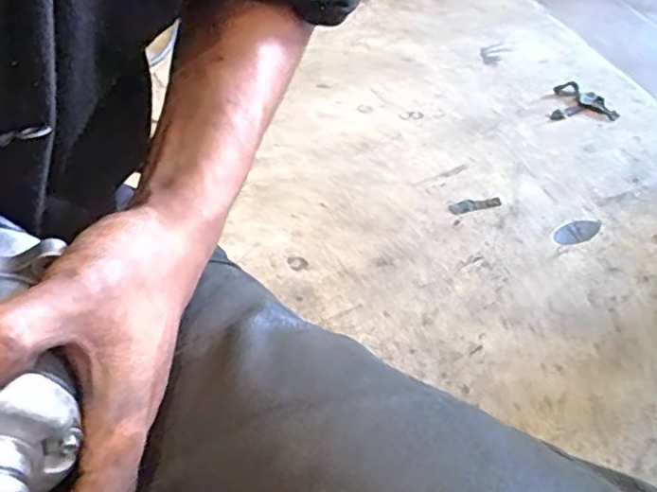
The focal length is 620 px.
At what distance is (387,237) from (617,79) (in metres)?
0.505

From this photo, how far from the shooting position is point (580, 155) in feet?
2.831

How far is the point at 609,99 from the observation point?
929 mm

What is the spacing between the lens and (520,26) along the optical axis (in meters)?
1.066

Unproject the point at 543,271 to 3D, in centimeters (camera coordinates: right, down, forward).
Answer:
(25.5, 3.0, 73.3)

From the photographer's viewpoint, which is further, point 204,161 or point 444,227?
point 444,227

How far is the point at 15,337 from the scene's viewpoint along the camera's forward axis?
0.177 m

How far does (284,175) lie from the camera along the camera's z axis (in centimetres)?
85.3

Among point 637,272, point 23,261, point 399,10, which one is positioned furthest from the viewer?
point 399,10

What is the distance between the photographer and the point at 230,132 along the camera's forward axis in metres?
0.293

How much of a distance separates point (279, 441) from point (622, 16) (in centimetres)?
116.4

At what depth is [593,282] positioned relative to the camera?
2.355 ft

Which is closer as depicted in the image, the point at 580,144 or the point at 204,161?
the point at 204,161

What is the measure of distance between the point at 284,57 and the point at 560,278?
20.31 inches

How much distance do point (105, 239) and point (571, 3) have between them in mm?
1207

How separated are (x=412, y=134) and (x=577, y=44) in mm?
380

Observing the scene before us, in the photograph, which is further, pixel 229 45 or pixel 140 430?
pixel 229 45

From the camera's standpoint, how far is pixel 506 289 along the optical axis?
0.709 m

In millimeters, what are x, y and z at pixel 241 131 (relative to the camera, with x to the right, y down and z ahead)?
(-42, -55, 298)

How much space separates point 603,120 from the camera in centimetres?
90.7

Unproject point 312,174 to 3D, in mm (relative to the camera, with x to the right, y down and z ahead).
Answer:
(-22, -99, 858)

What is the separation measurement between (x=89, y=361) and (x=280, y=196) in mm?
629

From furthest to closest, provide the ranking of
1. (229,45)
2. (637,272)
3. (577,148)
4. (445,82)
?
(445,82) > (577,148) > (637,272) > (229,45)
